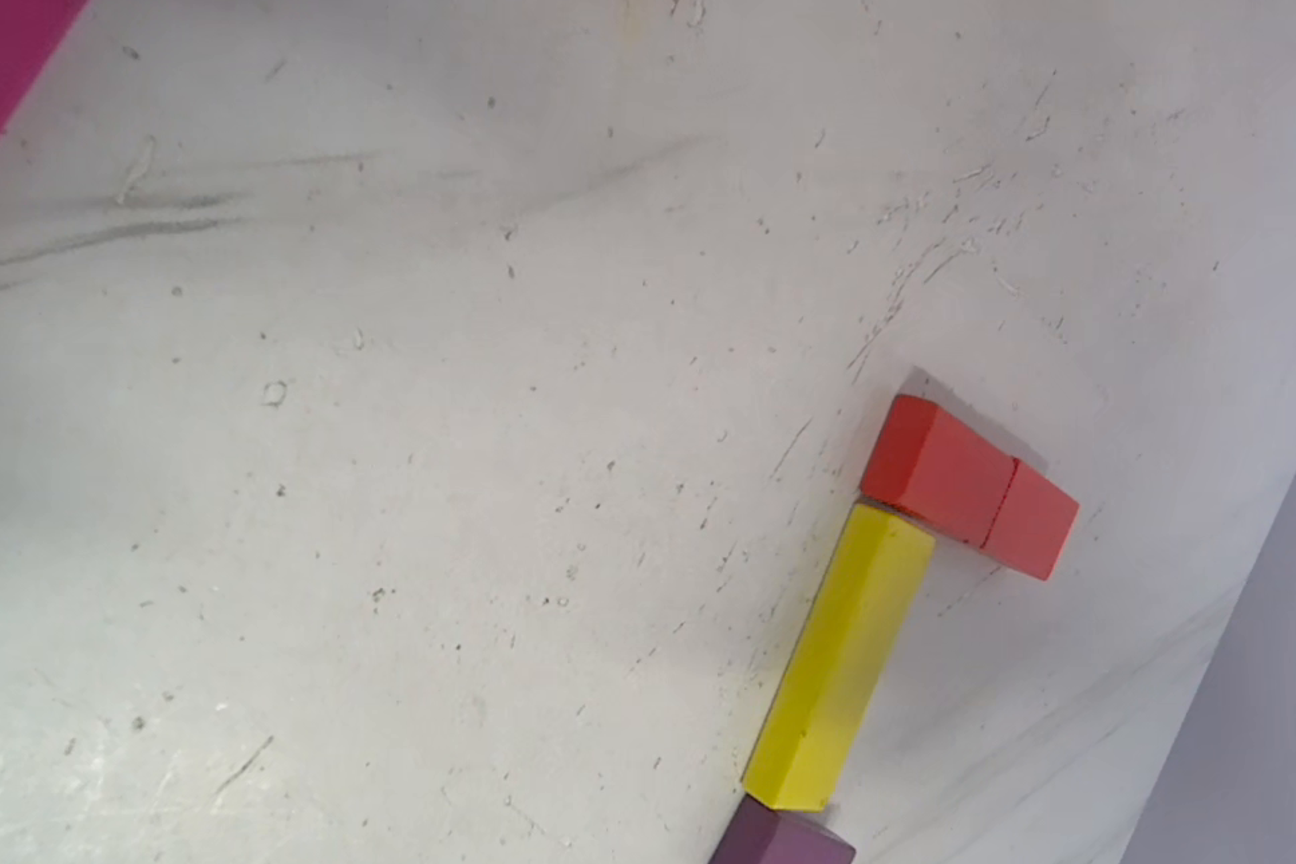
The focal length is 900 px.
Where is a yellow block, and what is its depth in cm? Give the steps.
Location: (877, 569)
Opposite edges: (776, 810), (898, 518)
Span in pixels = √((898 − 776)² + (810 − 518)²) = 316 px
Actual span ≈ 8.9 cm
Depth = focal length × actual span ÷ span in pixels = 900 × 8.9 ÷ 316 = 25.3 cm
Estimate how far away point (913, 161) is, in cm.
23.5
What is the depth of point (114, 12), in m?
0.123
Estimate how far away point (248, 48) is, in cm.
13.4
